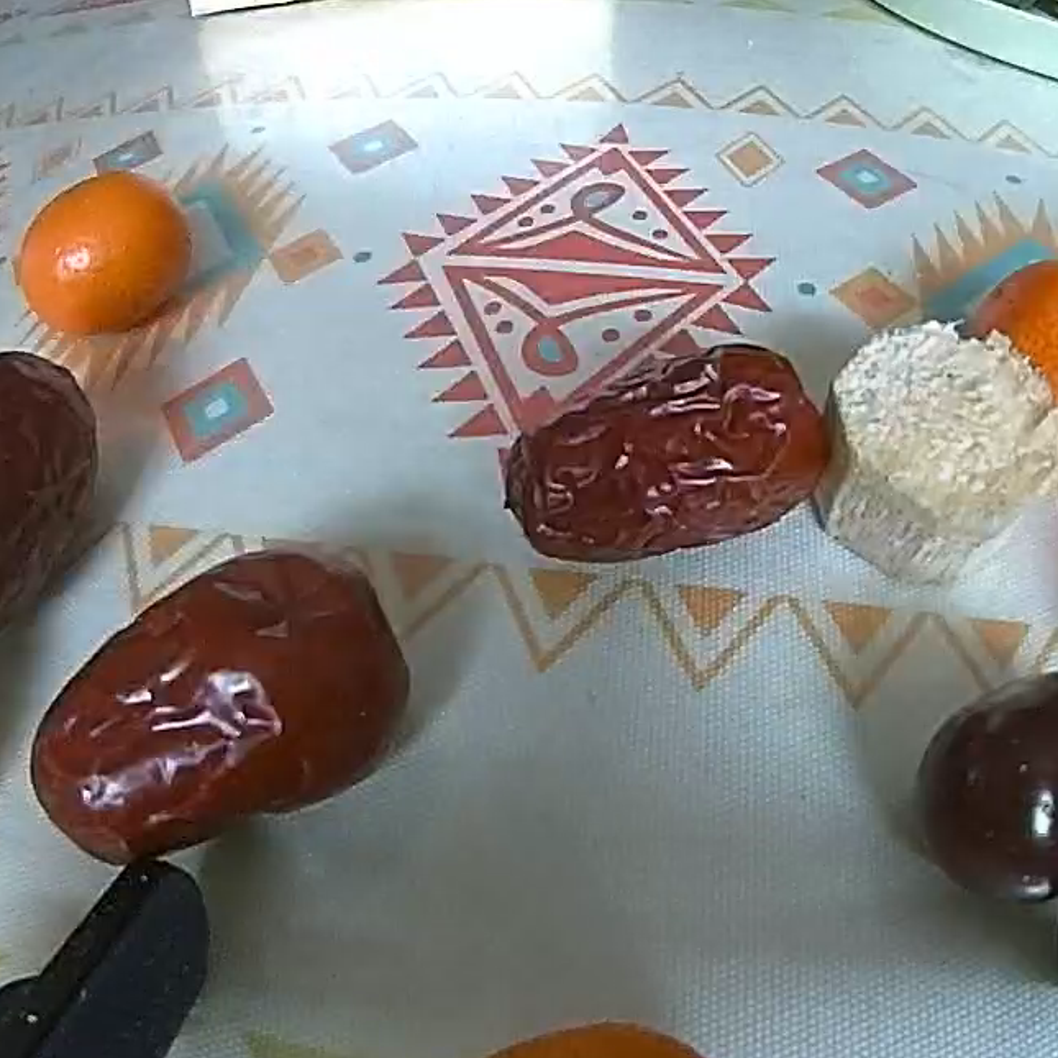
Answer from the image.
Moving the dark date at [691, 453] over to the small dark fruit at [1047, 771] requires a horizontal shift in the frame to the right.
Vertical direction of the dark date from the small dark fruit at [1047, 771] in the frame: up
